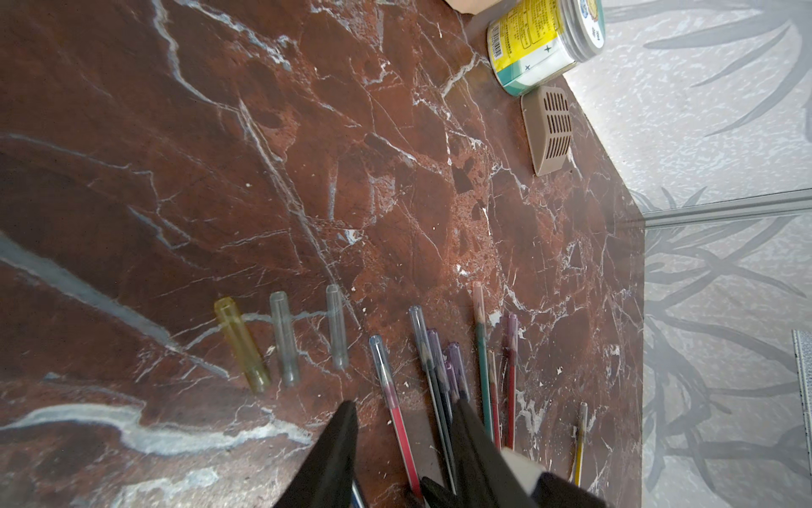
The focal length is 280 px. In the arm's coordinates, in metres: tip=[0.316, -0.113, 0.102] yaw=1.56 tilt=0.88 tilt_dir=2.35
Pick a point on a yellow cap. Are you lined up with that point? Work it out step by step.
Yellow cap: at (242, 348)
Where the gripper would land, going straight down: (302, 362)
Gap right in the picture ~ -0.032 m
Gap up in the picture ~ 0.013 m
Picture right, in the arm's axes = (cos(yaw), sin(yaw)) = (cos(1.56), sin(1.56)) = (0.011, 1.000)
Picture up, in the arm's axes = (-sin(yaw), cos(yaw)) = (-1.000, 0.011)
Move = gap right * picture right + gap up * picture up = -0.032 * (0.011, 1.000) + 0.013 * (-1.000, 0.011) = (-0.013, -0.032) m
New position = tip + move = (0.316, -0.113) + (-0.013, -0.032) = (0.303, -0.145) m
Distance to move = sqrt((-0.013)**2 + (-0.032)**2) = 0.035 m
Lined up (within 0.02 m)? 0.035 >= 0.02, so no
